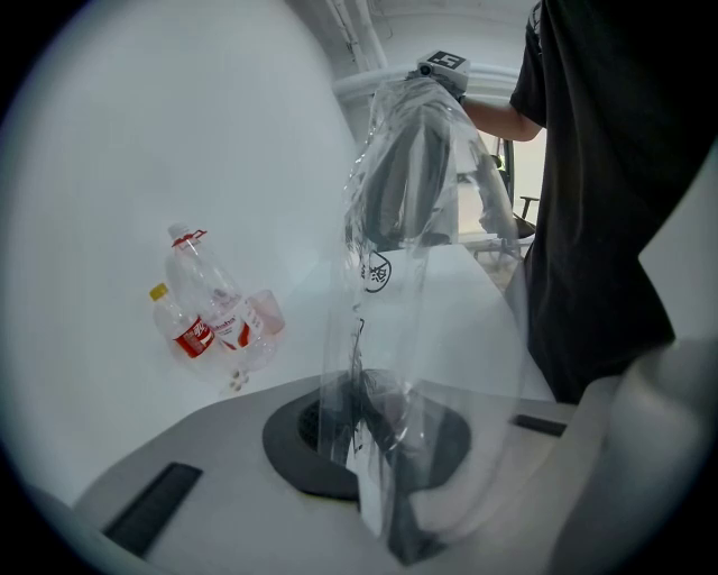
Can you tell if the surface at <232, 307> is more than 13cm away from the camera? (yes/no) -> Yes
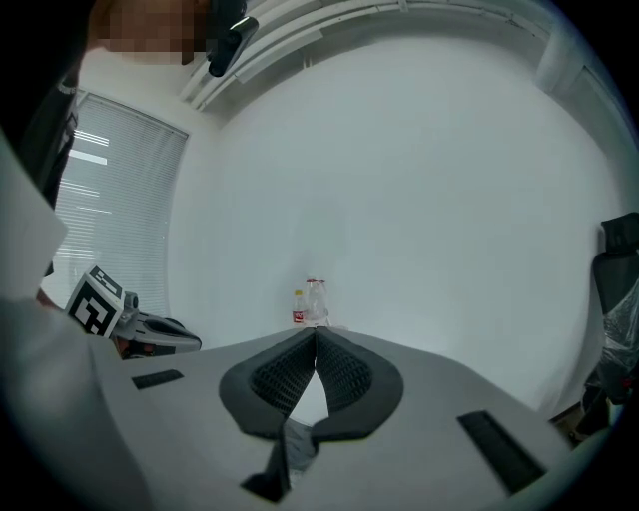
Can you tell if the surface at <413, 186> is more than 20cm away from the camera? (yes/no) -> Yes
